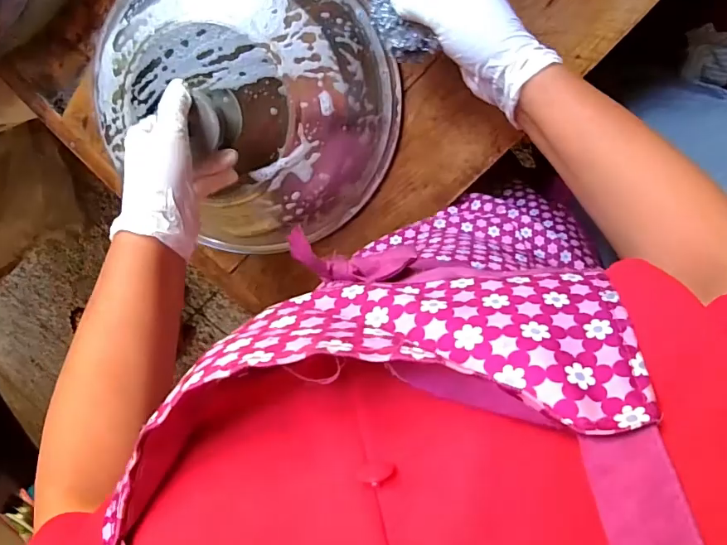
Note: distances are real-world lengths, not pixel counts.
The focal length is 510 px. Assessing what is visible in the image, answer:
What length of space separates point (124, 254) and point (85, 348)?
0.067m

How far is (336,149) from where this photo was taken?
429 millimetres

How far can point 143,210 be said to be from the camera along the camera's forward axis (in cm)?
31.6

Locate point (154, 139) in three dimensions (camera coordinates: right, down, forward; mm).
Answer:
(-151, -95, 340)

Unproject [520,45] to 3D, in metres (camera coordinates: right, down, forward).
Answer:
(0.105, -0.142, 0.295)

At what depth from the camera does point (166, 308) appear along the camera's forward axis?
32.4 centimetres

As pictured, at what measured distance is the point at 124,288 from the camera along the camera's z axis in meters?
0.298

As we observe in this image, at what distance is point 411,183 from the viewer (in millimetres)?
490

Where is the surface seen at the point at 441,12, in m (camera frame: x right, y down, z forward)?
(0.057, -0.176, 0.315)

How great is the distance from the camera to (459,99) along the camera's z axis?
445 mm

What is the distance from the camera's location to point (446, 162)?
475mm

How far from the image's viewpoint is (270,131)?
408 mm

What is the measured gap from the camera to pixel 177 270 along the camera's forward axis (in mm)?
330

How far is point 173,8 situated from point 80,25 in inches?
6.79
